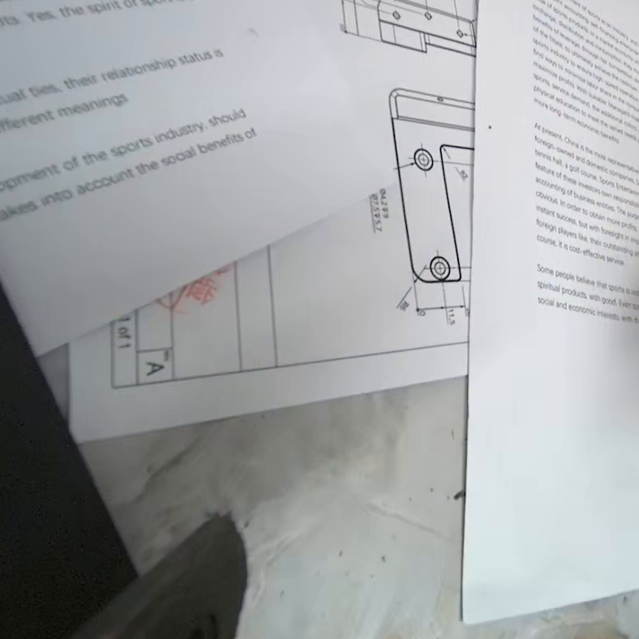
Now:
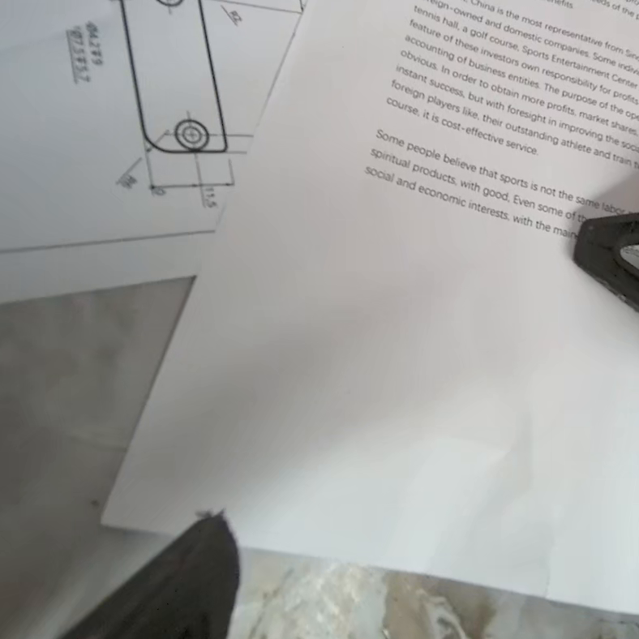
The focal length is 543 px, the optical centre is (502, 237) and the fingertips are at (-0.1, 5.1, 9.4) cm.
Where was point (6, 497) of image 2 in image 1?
[335, 548]
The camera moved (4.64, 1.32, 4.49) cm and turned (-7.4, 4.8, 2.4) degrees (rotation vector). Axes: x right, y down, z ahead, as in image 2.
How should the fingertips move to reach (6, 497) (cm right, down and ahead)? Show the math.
Same point in image 1: (335, 548)
Lens distortion: small
With the camera's turn undone = (335, 548) rotated by (7.4, -4.8, -2.4) degrees = (308, 475)
Disparity in x = 308 - 6 = 302 px
Pixels from centre = 308 - 502 = -194 px
Depth = (focal length · move right - pixels from centre · move ahead) / disparity = (543 · 4.64 - (-194) · 4.49) / 302 = (2519.52 - (-871.06)) / 302 = 3390.58 / 302 = 11.2 cm
Right of the camera ≈ -10.3 cm
Down from the camera ≈ 5.0 cm
Offset = (right, down, depth) - fingertips = (-10.3, 5.0, 11.2) - (-0.1, 5.1, 9.4) = (-10.2, -0.1, 1.8) cm
Would the fingertips close on that exact spot? no
